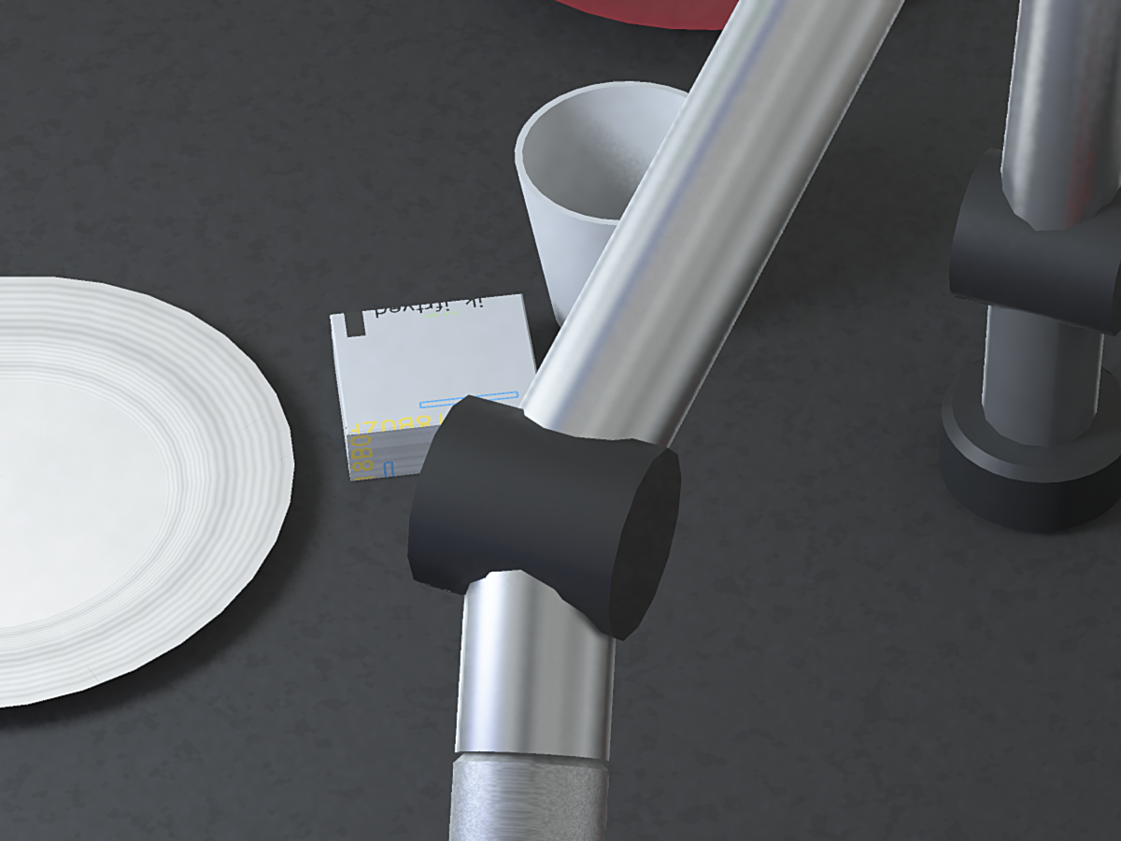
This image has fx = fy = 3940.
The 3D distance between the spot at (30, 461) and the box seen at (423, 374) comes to 0.5 feet.
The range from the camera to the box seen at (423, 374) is 5.2 feet.
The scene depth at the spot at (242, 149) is 5.7 feet.
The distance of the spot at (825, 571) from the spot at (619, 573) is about 1.4 feet.
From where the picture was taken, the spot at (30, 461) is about 5.2 feet away.
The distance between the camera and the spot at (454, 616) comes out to 5.0 feet.
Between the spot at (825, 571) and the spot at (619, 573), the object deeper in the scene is the spot at (825, 571).
